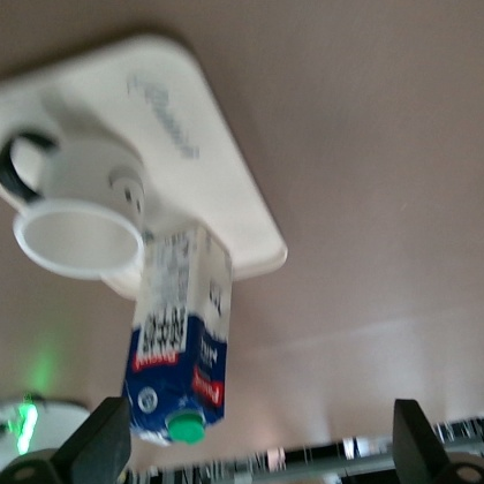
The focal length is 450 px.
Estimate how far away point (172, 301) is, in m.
0.432
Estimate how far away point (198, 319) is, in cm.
42.1
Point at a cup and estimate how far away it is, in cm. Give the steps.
Location: (80, 222)
Endpoints: (69, 137), (69, 277)
Apparent span = 277 − 137 = 140 px
Real span ≈ 11.7 cm
Distance = focal length × real span / apparent span = 450 × 11.7 / 140 = 37.6 cm
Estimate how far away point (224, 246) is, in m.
0.518
